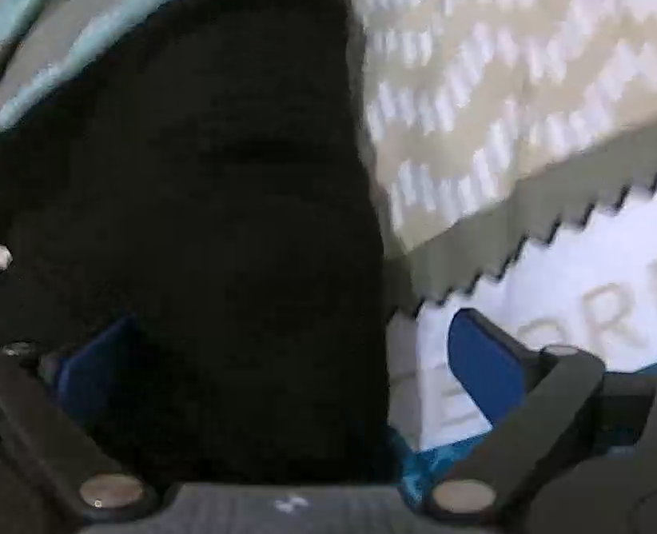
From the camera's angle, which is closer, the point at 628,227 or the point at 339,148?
the point at 628,227

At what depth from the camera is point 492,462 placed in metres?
0.068

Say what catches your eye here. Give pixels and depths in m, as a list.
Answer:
- pants [205,178]: 0.181 m

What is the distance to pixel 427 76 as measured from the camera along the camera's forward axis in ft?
0.685

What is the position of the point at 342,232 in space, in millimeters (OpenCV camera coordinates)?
(4, -10, 175)

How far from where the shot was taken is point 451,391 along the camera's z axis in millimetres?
160

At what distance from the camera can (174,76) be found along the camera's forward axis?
0.653 ft

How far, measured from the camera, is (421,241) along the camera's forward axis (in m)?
0.186

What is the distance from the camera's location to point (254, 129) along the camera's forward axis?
0.183m

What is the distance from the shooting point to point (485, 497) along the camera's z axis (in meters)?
0.061

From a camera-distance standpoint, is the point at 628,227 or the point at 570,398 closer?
the point at 570,398

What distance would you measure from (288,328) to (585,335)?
7.7cm

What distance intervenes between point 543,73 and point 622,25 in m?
0.032

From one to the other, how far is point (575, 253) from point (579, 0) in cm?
9.3

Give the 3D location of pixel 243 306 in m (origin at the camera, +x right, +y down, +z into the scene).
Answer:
(-0.023, 0.011, 0.161)

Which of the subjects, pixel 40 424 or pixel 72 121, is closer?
pixel 40 424

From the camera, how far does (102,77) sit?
8.53 inches

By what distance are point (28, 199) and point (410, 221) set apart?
15.6 cm
